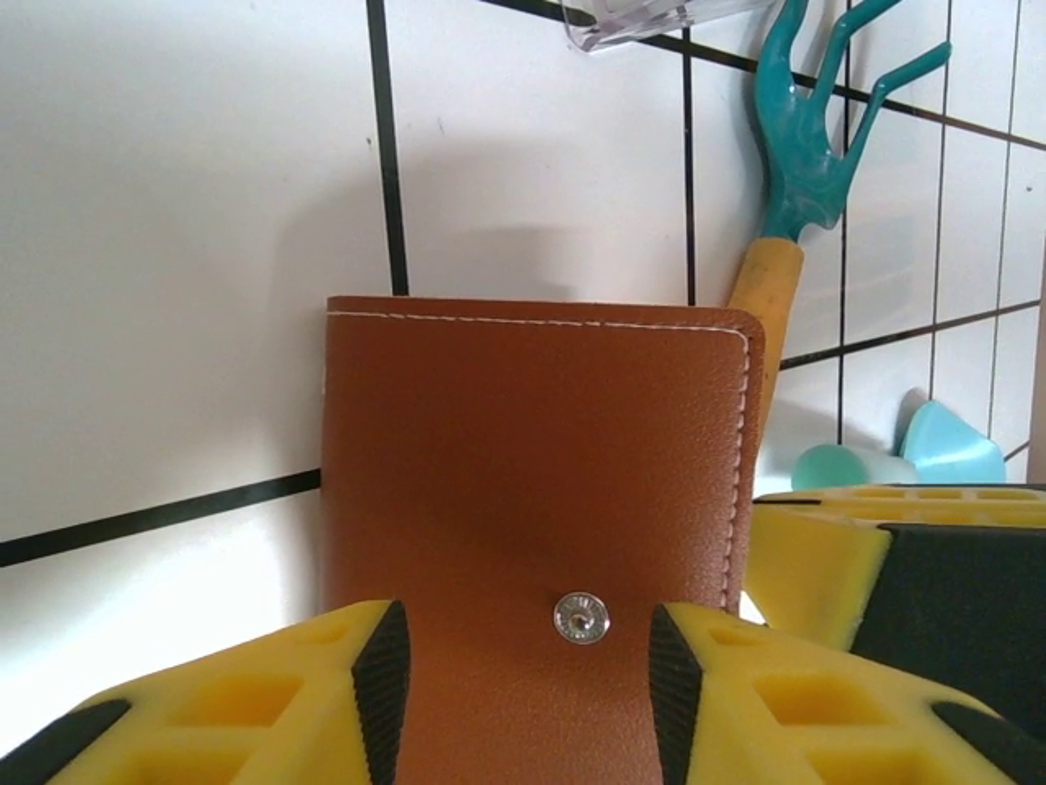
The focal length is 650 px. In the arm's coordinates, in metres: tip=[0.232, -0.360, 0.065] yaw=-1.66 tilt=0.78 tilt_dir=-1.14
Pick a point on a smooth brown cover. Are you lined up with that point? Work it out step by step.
Smooth brown cover: at (540, 460)
Spot straight below the gripper: (453, 590)
Error right in the image ~ 0.010 m
Error up in the image ~ 0.022 m
Image right, in the arm's axes = (cos(yaw), sin(yaw)) = (cos(-1.66), sin(-1.66)) = (-0.089, -0.996)
Image up, in the arm's axes = (-sin(yaw), cos(yaw)) = (0.996, -0.089)
Move = error right * image right + error up * image up = 0.010 * (-0.089, -0.996) + 0.022 * (0.996, -0.089) = (0.021, -0.012) m
Goal = tip + move = (0.232, -0.360) + (0.021, -0.012) = (0.253, -0.372) m
Distance to move = sqrt(0.021**2 + (-0.012)**2) = 0.024 m
Lined up (within 0.02 m)? 0.024 >= 0.02, so no
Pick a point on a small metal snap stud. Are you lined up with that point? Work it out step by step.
Small metal snap stud: at (581, 615)
Spot straight below the gripper: (453, 590)
Error right in the image ~ 0.015 m
Error up in the image ~ -0.004 m
Image right, in the arm's axes = (cos(yaw), sin(yaw)) = (cos(-1.66), sin(-1.66)) = (-0.089, -0.996)
Image up, in the arm's axes = (-sin(yaw), cos(yaw)) = (0.996, -0.089)
Move = error right * image right + error up * image up = 0.015 * (-0.089, -0.996) + (-0.004) * (0.996, -0.089) = (-0.005, -0.015) m
Goal = tip + move = (0.232, -0.360) + (-0.005, -0.015) = (0.227, -0.375) m
Distance to move = sqrt((-0.005)**2 + (-0.015)**2) = 0.016 m
Lined up (within 0.02 m)? 0.016 < 0.02, so yes
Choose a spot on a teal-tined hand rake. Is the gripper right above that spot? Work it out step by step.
Teal-tined hand rake: at (809, 115)
Spot straight below the gripper: (453, 590)
Error right in the image ~ 0.162 m
Error up in the image ~ 0.116 m
Image right, in the arm's axes = (cos(yaw), sin(yaw)) = (cos(-1.66), sin(-1.66)) = (-0.089, -0.996)
Image up, in the arm's axes = (-sin(yaw), cos(yaw)) = (0.996, -0.089)
Move = error right * image right + error up * image up = 0.162 * (-0.089, -0.996) + 0.116 * (0.996, -0.089) = (0.101, -0.172) m
Goal = tip + move = (0.232, -0.360) + (0.101, -0.172) = (0.333, -0.532) m
Distance to move = sqrt(0.101**2 + (-0.172)**2) = 0.199 m
Lined up (within 0.02 m)? 0.199 >= 0.02, so no
